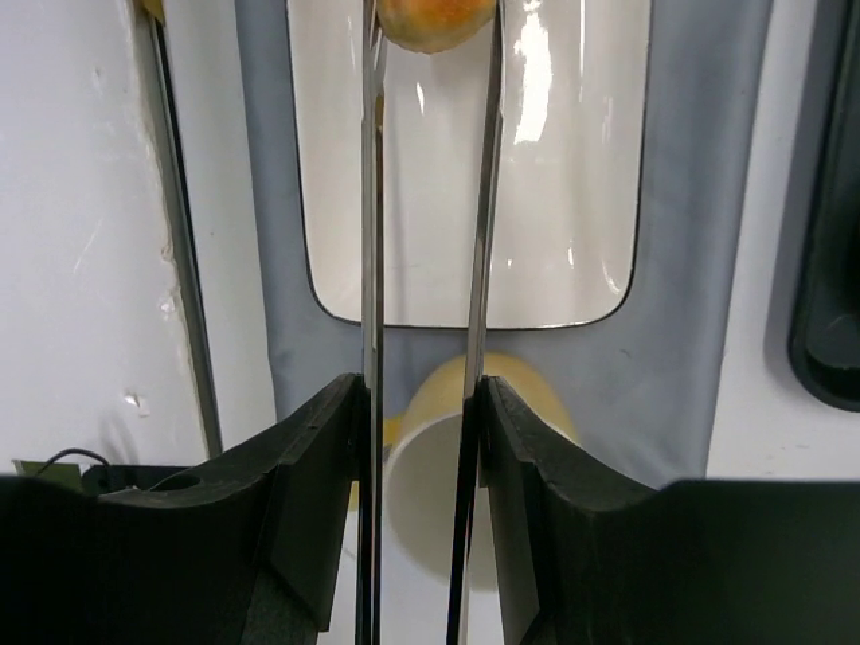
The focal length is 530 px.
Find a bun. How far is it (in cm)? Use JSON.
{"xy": [433, 20], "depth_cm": 17.4}
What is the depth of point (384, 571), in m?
0.330
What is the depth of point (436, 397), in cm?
20.7
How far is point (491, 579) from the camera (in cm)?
20.6
